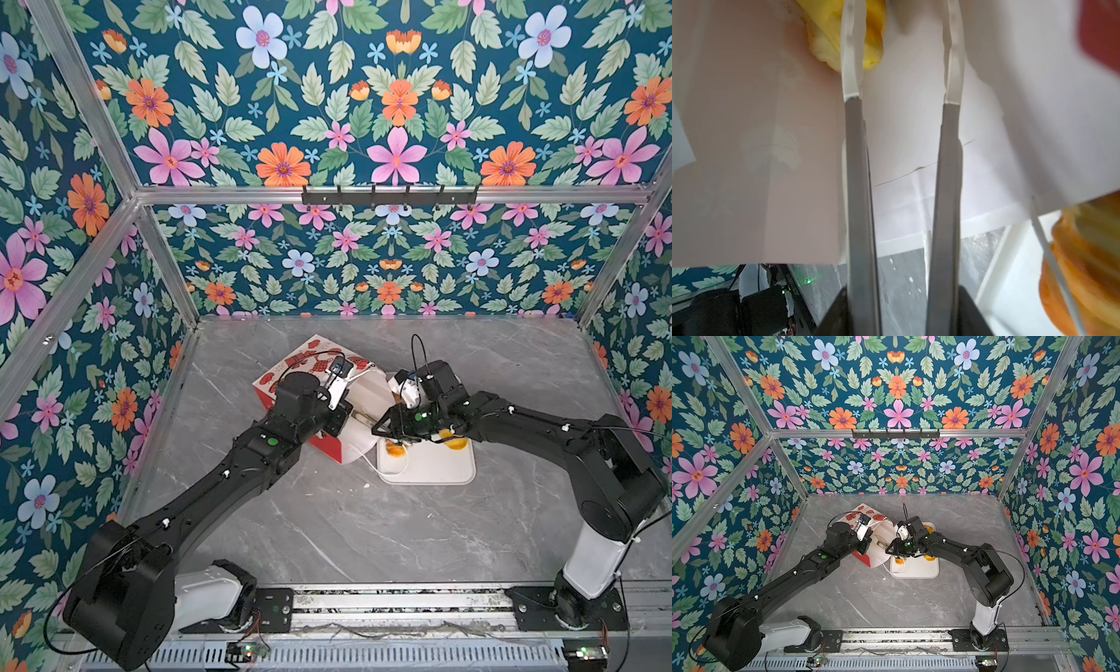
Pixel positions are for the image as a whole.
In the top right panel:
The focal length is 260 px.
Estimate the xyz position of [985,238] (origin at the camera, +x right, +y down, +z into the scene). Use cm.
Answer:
(6.0, 4.4, 17.4)

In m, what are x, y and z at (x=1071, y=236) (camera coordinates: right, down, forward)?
(0.077, 0.028, 0.112)

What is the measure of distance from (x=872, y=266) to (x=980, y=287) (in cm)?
11.4

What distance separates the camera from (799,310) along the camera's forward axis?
41.0 centimetres

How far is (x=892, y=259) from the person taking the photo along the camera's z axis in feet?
0.82

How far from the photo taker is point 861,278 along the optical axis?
8.0 cm

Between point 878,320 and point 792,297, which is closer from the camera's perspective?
point 878,320

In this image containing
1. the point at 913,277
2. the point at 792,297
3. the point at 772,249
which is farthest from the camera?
the point at 792,297

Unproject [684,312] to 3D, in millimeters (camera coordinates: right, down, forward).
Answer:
(-265, 168, 338)

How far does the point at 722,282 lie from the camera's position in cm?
71.6

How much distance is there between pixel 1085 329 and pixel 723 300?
419 millimetres

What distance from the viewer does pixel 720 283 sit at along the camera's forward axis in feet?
2.34

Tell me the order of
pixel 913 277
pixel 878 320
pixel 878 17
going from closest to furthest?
pixel 878 320 < pixel 878 17 < pixel 913 277

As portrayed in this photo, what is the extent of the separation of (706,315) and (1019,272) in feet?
1.26

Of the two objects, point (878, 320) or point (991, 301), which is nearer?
point (878, 320)

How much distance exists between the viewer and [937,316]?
0.08 m

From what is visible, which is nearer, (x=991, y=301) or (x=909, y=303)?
(x=991, y=301)

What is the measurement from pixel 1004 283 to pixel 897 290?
0.11 meters

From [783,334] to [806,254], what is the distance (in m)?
0.35

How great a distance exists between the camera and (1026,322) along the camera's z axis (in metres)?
0.16

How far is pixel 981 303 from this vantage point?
171 mm

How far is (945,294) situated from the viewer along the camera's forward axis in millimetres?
77

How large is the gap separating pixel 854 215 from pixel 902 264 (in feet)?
0.55
